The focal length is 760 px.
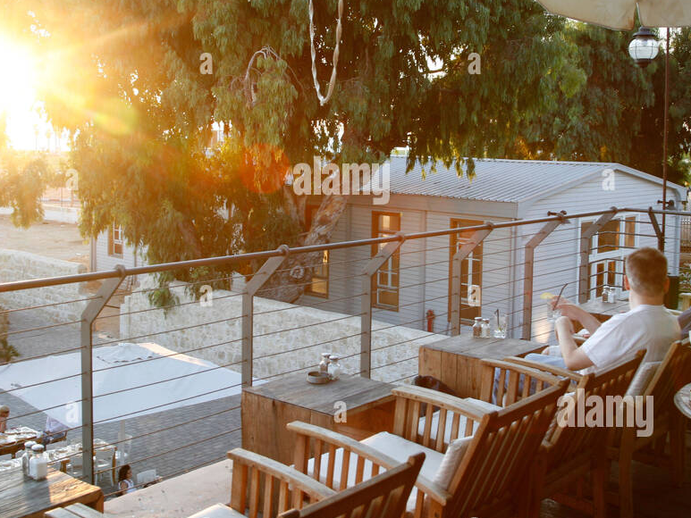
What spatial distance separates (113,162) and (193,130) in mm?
2261

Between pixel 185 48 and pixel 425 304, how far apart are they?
815 centimetres

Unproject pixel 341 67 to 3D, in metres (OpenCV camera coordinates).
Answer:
(-0.10, -4.23, 16.61)

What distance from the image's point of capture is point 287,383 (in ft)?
13.7

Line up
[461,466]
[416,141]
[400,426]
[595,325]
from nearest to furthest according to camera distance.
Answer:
1. [461,466]
2. [400,426]
3. [595,325]
4. [416,141]

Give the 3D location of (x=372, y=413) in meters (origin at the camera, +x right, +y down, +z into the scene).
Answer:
(0.14, 0.82, 4.11)

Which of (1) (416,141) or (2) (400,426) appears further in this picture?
(1) (416,141)

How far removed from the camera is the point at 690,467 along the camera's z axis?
4123 mm

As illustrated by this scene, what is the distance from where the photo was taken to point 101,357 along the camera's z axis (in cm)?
1513

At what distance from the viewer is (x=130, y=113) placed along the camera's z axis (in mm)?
17533

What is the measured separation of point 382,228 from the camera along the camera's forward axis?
2002 centimetres

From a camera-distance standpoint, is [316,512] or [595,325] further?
[595,325]

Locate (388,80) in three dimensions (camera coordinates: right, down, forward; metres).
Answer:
(0.89, -3.72, 15.73)

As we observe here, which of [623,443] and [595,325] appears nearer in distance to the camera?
[623,443]

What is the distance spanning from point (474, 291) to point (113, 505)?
14105 millimetres

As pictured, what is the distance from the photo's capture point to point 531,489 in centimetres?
292

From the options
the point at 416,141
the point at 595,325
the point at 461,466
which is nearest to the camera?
the point at 461,466

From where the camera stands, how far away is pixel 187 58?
16583 mm

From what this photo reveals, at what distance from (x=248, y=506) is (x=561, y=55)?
14.9m

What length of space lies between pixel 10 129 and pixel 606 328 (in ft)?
72.1

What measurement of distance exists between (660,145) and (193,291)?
16126mm

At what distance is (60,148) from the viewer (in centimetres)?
1961

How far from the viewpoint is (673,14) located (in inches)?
145
